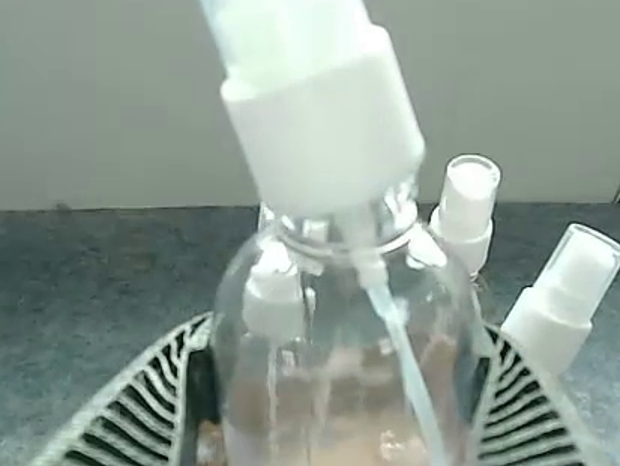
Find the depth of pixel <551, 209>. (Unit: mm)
About 512 mm

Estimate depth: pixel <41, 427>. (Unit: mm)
About 300 mm

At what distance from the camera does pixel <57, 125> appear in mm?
About 412 mm

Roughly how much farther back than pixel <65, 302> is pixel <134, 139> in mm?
About 60 mm

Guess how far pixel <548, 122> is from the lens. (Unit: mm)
About 481 mm

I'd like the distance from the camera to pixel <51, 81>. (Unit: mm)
About 397 mm

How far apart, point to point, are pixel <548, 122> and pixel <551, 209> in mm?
About 70 mm

